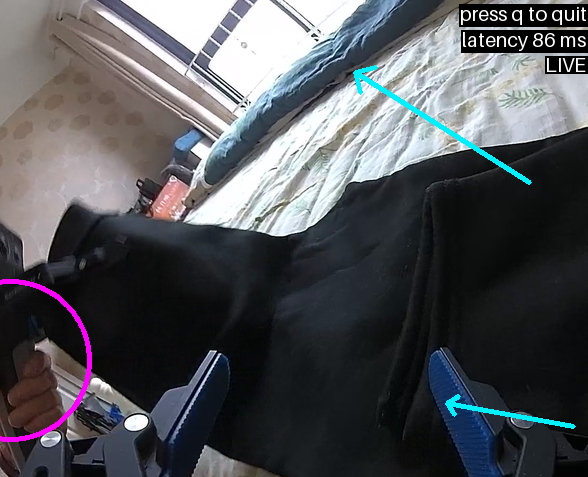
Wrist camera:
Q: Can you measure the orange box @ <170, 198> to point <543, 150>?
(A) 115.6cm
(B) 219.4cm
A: B
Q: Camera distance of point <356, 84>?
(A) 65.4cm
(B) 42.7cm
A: A
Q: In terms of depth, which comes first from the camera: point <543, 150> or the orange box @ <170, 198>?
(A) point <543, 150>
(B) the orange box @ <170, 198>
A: A
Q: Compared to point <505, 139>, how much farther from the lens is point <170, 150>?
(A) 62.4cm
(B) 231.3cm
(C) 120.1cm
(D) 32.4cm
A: B
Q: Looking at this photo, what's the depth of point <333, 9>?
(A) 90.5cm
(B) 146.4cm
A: B
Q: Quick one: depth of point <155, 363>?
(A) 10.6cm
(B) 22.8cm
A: B
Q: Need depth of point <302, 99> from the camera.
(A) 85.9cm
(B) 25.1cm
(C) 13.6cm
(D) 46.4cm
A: A
